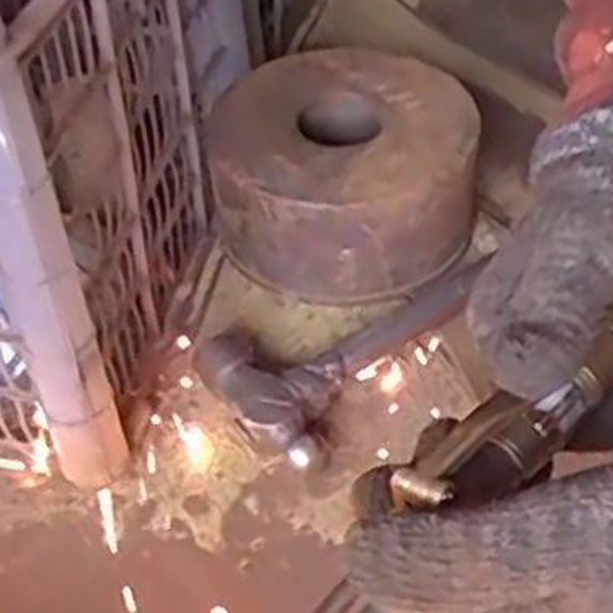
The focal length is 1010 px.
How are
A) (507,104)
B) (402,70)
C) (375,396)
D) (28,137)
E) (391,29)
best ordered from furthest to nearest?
(391,29), (507,104), (402,70), (375,396), (28,137)

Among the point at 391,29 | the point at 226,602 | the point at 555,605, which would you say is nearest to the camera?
the point at 555,605

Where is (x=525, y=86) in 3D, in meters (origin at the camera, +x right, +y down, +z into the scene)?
(0.162, -0.163, 0.757)

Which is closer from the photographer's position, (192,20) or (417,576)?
(417,576)

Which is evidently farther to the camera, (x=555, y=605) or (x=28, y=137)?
(x=28, y=137)

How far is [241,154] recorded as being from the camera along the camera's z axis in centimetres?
58.9

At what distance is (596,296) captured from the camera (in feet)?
1.16

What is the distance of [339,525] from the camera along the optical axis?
1.654 feet

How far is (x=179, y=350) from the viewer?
59.6 centimetres

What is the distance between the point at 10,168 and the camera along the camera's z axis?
386 millimetres

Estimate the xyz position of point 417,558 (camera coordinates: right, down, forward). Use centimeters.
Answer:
(3.2, 7.3, 28.9)

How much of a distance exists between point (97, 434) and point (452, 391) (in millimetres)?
198

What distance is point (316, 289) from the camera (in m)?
0.61

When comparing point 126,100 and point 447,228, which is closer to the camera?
point 126,100

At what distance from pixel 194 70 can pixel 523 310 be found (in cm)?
32.2

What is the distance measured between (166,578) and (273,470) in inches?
3.30

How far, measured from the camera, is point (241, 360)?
0.55 m

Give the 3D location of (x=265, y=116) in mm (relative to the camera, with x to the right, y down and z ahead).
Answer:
(-25, -114, 614)

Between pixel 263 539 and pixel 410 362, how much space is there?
0.469 ft

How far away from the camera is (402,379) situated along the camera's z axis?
571 millimetres

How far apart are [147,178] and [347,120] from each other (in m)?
0.15

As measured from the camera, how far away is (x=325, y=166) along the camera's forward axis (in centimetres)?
58.1

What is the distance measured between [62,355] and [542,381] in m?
0.22
